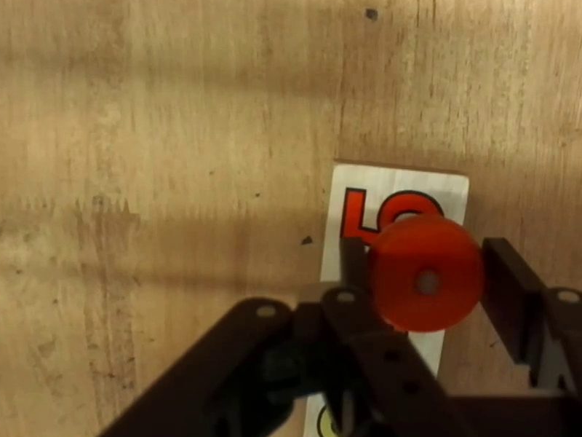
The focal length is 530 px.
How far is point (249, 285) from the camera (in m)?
0.224
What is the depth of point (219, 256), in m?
0.220
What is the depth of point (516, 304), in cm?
13.7
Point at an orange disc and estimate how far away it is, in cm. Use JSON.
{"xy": [425, 256], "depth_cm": 16.9}
